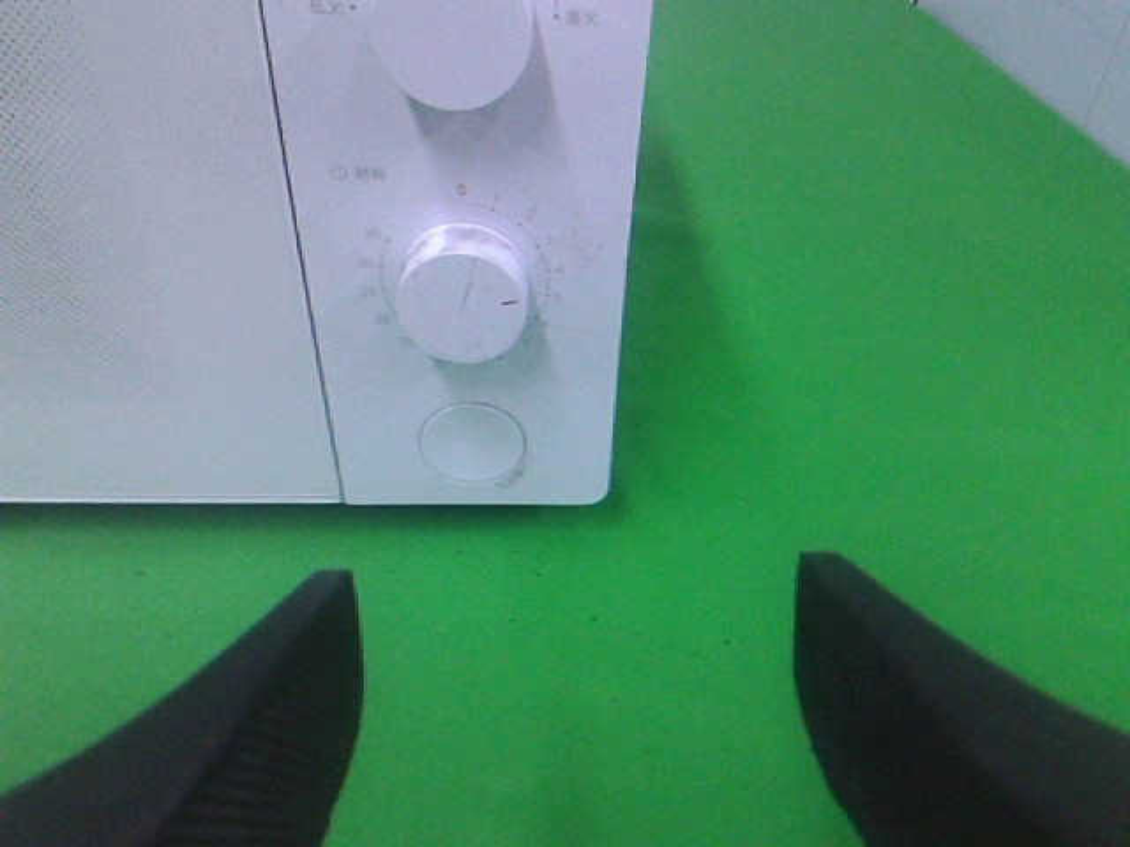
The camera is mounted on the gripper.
If this photo were rotated 180 degrees, which would then sit nearer the bottom edge, the button at [472, 442] or the white dial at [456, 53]?
the white dial
Plotting raw top-origin pixel (x, y) centers on a standard y-up chart, which point sits nearer the chart's bottom, the white dial or the button at [472, 442]?
the white dial
With view-space z negative in front of the camera, would the button at [472, 442] or the white dial have a z of greater magnitude? Answer the button at [472, 442] or the white dial.
the button
Moving straight from the camera at a steady speed, which of the white dial or the button at [472, 442] would be reached later?
the button
